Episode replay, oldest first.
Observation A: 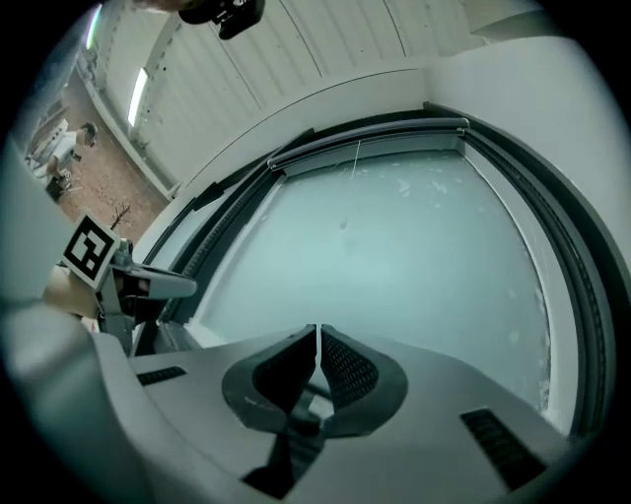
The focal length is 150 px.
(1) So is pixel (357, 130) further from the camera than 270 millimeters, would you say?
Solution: yes
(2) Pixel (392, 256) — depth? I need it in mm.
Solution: 232 millimeters
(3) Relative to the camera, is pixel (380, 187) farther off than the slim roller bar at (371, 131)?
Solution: no
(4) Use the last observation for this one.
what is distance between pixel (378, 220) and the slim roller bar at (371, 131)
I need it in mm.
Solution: 379 millimeters
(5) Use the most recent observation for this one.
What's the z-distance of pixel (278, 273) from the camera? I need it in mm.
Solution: 311 millimeters
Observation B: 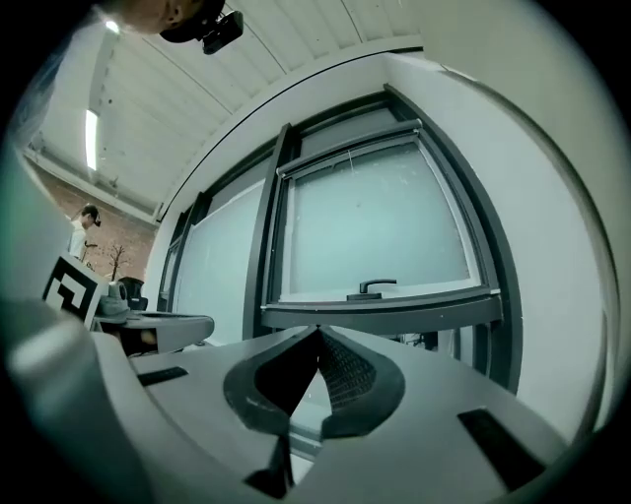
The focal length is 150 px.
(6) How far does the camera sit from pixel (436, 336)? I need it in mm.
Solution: 343 millimeters
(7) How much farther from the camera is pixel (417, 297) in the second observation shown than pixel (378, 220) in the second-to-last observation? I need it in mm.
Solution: 68 millimeters
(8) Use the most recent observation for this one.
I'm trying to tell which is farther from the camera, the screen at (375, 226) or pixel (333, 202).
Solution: pixel (333, 202)
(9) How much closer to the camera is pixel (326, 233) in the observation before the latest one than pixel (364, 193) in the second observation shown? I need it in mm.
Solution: 303 millimeters
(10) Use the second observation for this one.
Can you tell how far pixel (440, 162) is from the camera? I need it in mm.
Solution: 431 millimeters
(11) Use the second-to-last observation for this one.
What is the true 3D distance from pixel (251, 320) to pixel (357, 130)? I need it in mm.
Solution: 663 millimeters
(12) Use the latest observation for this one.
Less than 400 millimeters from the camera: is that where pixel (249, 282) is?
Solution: no
